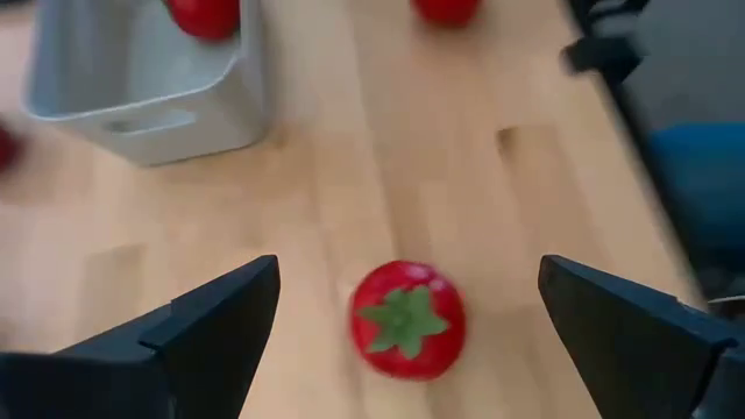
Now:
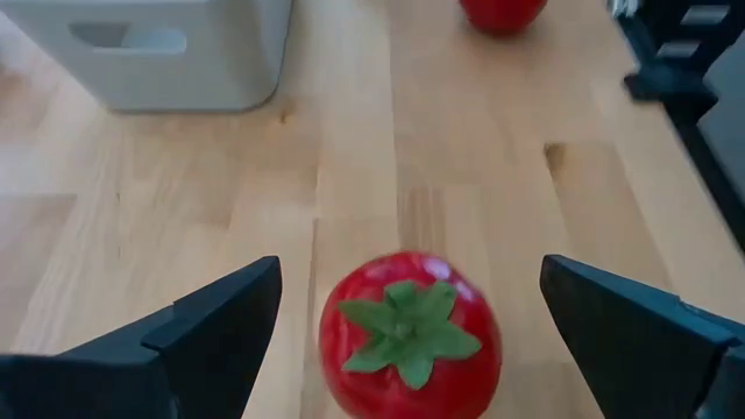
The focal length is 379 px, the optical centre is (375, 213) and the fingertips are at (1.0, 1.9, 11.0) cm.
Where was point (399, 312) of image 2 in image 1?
[397, 309]
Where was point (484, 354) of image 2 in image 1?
[453, 329]
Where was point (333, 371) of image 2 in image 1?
[360, 350]
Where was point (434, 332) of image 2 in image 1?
[420, 320]
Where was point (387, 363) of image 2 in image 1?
[392, 344]
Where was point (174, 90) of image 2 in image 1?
[190, 146]
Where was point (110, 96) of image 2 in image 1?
[141, 159]
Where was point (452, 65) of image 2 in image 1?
[411, 66]
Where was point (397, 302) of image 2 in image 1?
[394, 303]
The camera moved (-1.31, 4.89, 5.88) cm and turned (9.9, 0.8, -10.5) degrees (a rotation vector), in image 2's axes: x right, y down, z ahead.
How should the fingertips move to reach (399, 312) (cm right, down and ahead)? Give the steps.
Match in image 1: (397, 309)
Lens distortion: small
Without the rotation = (397, 309) rotated by (-9.9, -0.8, 10.5) degrees = (368, 384)
Parallax in y = 384 - 312 = 72 px
Pixels from centre = 384 - 213 = 171 px
Depth = (focal length * move down - pixels from centre * move ahead) / parallax = (379 * 4.89 - 171 * 5.88) / 72 = (1853.31 - 1005.48) / 72 = 847.83 / 72 = 11.8 cm
Right of the camera = (x - centre x) * depth / focal length = (399 - 375) * 11.8 / 379 = 0.7 cm
Down from the camera = (y - centre y) * depth / focal length = (312 - 213) * 11.8 / 379 = 3.1 cm
Offset = (right, down, depth) - fingertips = (0.7, 3.1, 11.8) - (1.0, 1.9, 11.0) = (-0.3, 1.2, 0.8) cm
Between the fingers? maybe
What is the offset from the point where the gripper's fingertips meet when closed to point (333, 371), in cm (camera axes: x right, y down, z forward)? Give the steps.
Match in image 1: (360, 350)
Lens distortion: small
Without the rotation = (360, 350) rotated by (-9.9, -0.8, 10.5) degrees = (320, 423)
Parallax in y = 423 - 371 = 52 px
Pixels from centre = 423 - 213 = 210 px
Depth = (focal length * move down - pixels from centre * move ahead) / parallax = (379 * 4.89 - 210 * 5.88) / 52 = (1853.31 - 1234.8) / 52 = 618.51 / 52 = 11.9 cm
Right of the camera = (x - centre x) * depth / focal length = (333 - 375) * 11.9 / 379 = -1.3 cm
Down from the camera = (y - centre y) * depth / focal length = (371 - 213) * 11.9 / 379 = 5.0 cm
Offset = (right, down, depth) - fingertips = (-1.3, 5.0, 11.9) - (1.0, 1.9, 11.0) = (-2.3, 3.1, 0.9) cm
Between the fingers? no
